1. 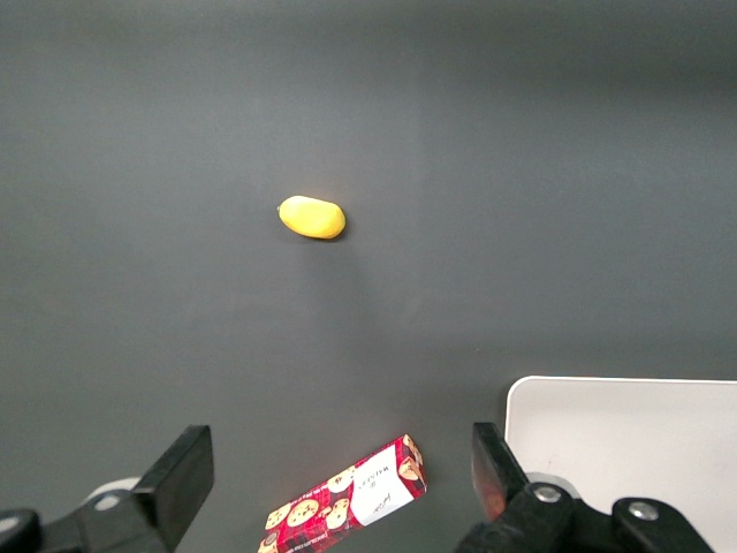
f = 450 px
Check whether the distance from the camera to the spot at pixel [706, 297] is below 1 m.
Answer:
Yes.
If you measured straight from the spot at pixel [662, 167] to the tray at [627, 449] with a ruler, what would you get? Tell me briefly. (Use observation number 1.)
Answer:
Roughly 0.387 m in a straight line.
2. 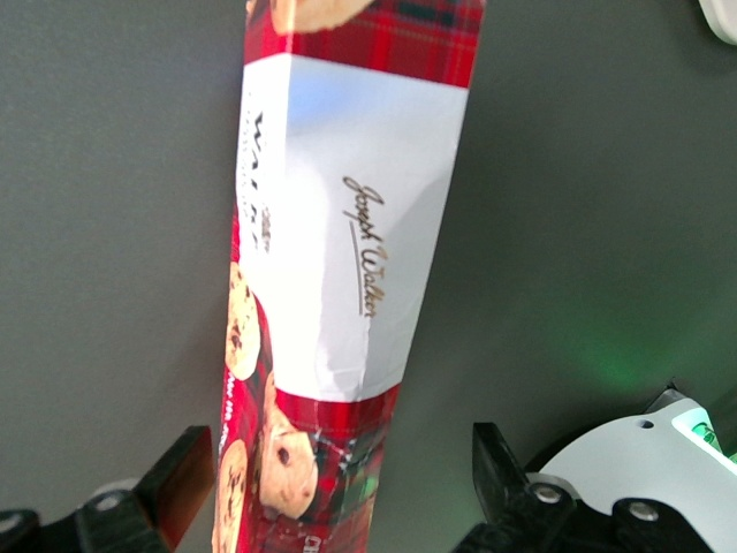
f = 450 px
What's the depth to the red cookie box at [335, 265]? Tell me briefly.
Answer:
Estimated at 0.095 m.
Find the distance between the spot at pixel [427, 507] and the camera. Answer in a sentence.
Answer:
I'd estimate 0.269 m.
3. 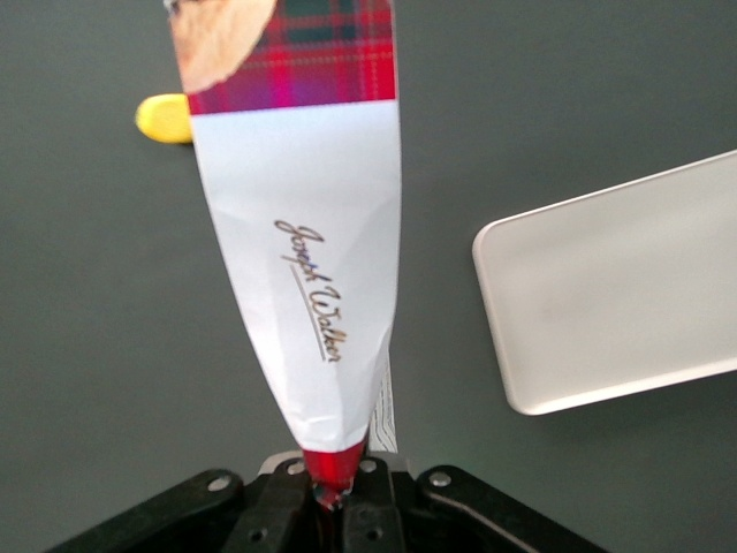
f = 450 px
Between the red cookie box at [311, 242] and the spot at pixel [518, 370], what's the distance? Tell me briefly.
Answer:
Approximately 0.497 m.
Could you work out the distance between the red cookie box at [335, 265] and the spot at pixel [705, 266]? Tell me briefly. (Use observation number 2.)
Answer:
Somewhere around 0.269 m.
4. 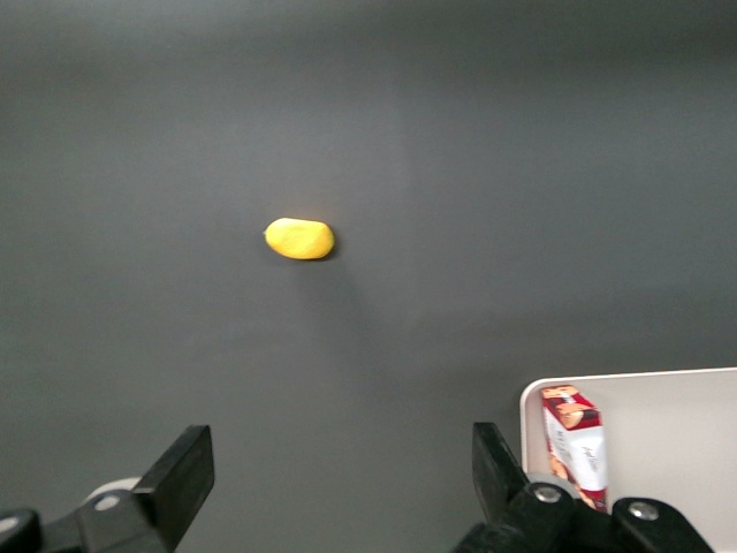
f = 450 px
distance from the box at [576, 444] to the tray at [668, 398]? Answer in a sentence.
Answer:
It's about 0.156 m.
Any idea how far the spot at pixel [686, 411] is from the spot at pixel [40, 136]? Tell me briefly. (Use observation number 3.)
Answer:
0.845 m or so.
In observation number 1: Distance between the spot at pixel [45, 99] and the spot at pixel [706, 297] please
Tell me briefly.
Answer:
Around 0.910 m.
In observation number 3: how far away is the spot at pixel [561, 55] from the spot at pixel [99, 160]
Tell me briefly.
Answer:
About 0.536 m, straight-line.
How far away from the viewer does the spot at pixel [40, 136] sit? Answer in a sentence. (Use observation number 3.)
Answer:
Its depth is about 0.523 m.
